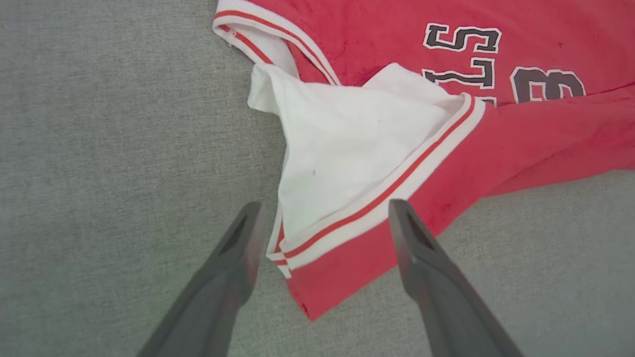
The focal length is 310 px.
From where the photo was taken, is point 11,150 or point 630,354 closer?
point 11,150

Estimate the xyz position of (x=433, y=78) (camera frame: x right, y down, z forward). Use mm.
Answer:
(83, -72, 214)

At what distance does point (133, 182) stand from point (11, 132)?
0.236ft

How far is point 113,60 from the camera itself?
0.185 meters

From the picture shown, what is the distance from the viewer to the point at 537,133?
0.201 m

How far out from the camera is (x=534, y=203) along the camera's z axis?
22.1 centimetres

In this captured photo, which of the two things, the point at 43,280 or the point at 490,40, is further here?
the point at 490,40

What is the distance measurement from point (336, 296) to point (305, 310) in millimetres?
19

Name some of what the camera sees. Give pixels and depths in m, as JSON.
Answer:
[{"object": "striped sleeve hem", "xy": [371, 204], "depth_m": 0.167}]

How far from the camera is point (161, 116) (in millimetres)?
184

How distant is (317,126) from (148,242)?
0.111m

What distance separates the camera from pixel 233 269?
0.255ft

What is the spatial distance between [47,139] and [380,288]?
20.9 cm

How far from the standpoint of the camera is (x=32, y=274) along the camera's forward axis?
16.2 centimetres

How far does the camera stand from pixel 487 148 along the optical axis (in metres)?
0.191

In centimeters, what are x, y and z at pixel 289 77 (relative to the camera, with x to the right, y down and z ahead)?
(-1.4, -5.2, 15.7)

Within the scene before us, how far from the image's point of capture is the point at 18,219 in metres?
0.164
